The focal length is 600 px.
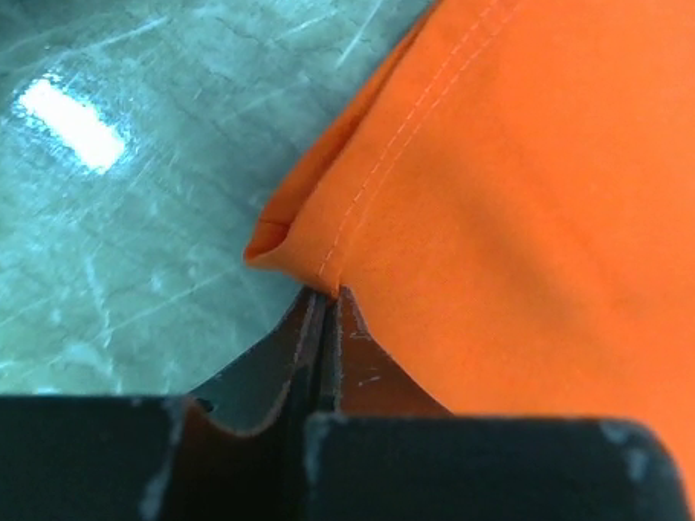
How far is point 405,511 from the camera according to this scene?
0.031 m

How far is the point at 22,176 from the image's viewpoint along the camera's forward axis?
0.464 feet

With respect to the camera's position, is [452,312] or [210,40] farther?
[452,312]

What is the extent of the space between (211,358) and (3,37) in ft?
0.310

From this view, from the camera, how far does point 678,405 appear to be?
0.207m

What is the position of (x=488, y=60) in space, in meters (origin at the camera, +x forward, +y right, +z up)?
(0.150, 0.036, 0.051)

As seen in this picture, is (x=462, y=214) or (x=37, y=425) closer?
(x=37, y=425)

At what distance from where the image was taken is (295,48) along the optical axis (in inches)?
5.63

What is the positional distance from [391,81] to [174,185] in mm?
61

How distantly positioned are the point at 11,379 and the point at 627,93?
18.4cm

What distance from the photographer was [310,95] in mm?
148

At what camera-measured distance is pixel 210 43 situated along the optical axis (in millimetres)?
139

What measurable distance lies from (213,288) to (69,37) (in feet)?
0.230

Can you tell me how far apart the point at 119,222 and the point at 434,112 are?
3.33 inches

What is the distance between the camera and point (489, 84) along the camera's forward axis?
152 millimetres

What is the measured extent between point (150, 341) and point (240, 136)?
0.061 m

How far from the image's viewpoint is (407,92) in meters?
0.150

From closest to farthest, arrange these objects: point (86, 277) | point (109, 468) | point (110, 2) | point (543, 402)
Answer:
point (109, 468)
point (110, 2)
point (86, 277)
point (543, 402)

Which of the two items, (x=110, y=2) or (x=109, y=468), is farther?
(x=110, y=2)

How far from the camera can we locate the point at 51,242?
0.487ft

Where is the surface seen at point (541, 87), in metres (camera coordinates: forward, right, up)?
(0.156, 0.052, 0.046)

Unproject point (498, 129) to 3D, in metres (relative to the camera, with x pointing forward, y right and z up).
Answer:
(0.156, 0.040, 0.035)

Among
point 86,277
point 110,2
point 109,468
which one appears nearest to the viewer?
point 109,468
